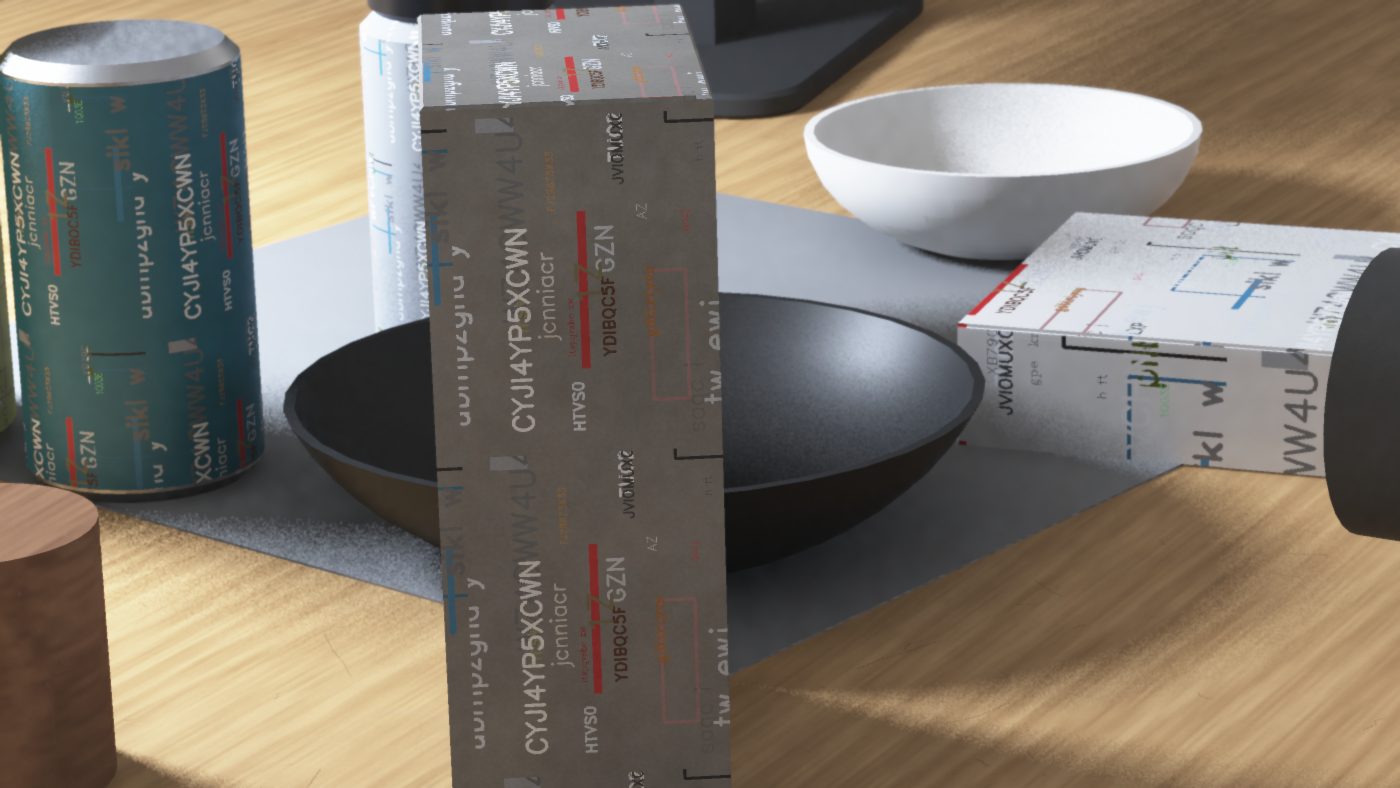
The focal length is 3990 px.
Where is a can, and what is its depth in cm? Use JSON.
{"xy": [132, 258], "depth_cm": 106.5}
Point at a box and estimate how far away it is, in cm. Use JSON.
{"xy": [576, 397], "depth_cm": 83.4}
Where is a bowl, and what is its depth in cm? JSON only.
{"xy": [999, 145], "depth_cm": 137.6}
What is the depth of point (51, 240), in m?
1.068
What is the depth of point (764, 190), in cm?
140.1
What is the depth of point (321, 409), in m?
1.058
